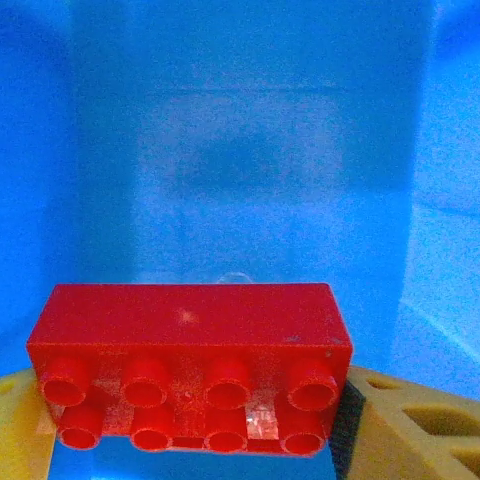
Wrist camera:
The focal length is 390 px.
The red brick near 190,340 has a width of 3.8cm.
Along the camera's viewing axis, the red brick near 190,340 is 7.4cm out.
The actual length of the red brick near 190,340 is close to 6.2cm.
